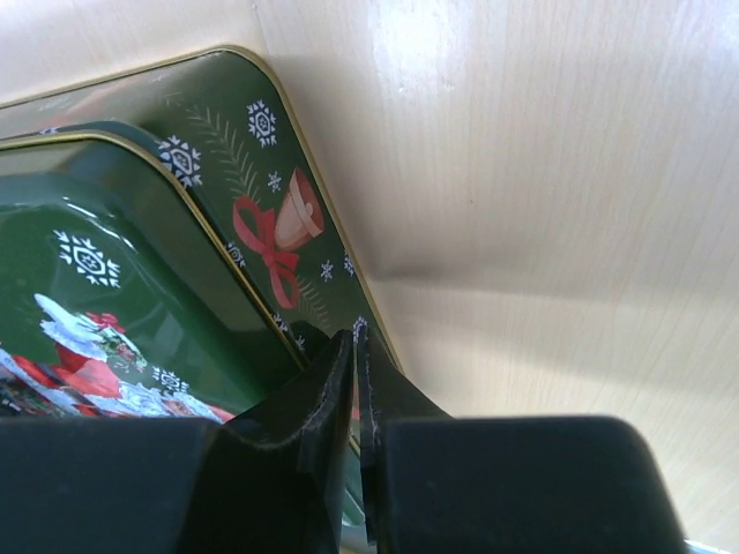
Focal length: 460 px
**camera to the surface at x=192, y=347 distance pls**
The camera is 4.3 inches from the surface at x=192, y=347.

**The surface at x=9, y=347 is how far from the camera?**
Roughly 5.7 inches.

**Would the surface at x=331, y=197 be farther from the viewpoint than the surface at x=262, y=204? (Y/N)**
Y

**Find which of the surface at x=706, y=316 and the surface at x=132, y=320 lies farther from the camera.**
The surface at x=706, y=316 is farther.

